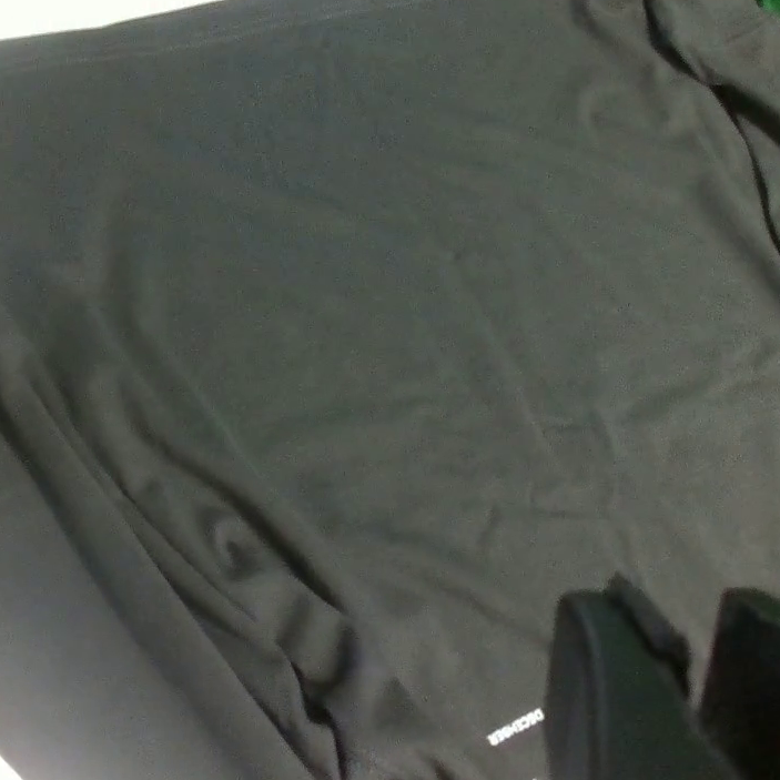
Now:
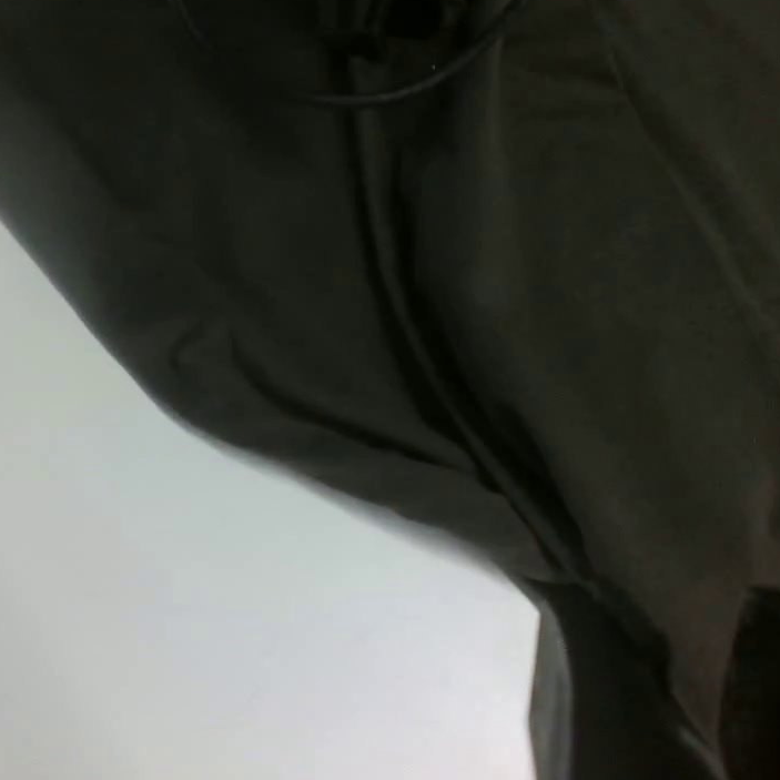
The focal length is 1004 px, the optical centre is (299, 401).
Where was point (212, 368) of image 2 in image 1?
[103, 399]
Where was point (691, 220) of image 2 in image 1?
[501, 358]
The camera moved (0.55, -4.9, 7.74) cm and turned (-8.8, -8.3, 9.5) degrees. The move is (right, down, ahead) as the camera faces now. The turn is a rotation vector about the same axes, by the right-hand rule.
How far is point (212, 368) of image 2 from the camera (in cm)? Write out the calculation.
Same point in image 1: (103, 399)
Lens distortion: small
Corrected for the turn = (103, 399) rotated by (8.8, 8.3, -9.5) degrees = (239, 266)
Parallax in y = 266 - 368 = -102 px
Pixels from centre = 266 - 401 = -135 px
Depth = (focal length * move down - pixels from centre * move ahead) / parallax = (1004 * (-4.9) - (-135) * 7.74) / (-102) = (-4919.6 - (-1044.9)) / (-102) = -3874.7 / (-102) = 38.0 cm
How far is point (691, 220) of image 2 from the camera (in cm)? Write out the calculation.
Same point in image 1: (501, 358)
Lens distortion: small
Corrected for the turn = (501, 358) rotated by (8.8, 8.3, -9.5) degrees = (640, 149)
Parallax in y = 149 - 220 = -71 px
Pixels from centre = 149 - 401 = -252 px
Depth = (focal length * move down - pixels from centre * move ahead) / parallax = (1004 * (-4.9) - (-252) * 7.74) / (-71) = (-4919.6 - (-1950.48)) / (-71) = -2969.12 / (-71) = 41.8 cm
